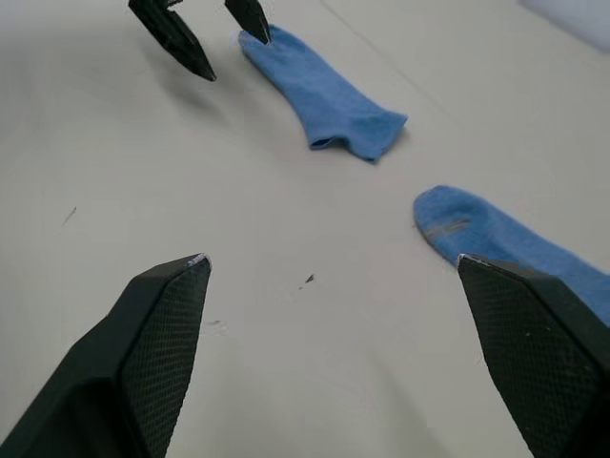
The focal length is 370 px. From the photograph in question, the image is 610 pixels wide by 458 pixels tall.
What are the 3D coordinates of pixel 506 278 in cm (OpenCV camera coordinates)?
(4.2, 1.1, 7.7)

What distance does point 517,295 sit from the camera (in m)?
0.074

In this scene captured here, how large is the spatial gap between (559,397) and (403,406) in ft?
0.431

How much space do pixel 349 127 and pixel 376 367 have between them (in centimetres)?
20.8

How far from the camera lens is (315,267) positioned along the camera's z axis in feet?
0.755

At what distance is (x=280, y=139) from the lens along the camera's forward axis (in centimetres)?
30.3

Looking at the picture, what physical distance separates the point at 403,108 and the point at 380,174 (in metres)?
0.112

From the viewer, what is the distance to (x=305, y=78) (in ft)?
1.188

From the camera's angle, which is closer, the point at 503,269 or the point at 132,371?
the point at 132,371

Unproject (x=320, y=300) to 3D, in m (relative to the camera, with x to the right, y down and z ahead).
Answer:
(0.008, 0.042, 0.216)

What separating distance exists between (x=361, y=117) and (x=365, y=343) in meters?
0.209

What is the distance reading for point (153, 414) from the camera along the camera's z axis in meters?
0.065

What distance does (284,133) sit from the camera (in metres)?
0.309

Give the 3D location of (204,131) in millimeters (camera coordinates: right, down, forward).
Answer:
(-79, -74, 290)

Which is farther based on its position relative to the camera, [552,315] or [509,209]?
[509,209]

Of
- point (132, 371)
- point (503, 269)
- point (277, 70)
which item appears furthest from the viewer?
point (277, 70)

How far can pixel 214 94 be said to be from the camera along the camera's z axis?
0.322 meters

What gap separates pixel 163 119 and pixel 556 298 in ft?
0.945

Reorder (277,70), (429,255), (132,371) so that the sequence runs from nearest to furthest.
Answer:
1. (132,371)
2. (429,255)
3. (277,70)

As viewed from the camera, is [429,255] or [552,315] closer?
[552,315]

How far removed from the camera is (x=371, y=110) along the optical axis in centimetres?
34.8

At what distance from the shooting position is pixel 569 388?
0.061m
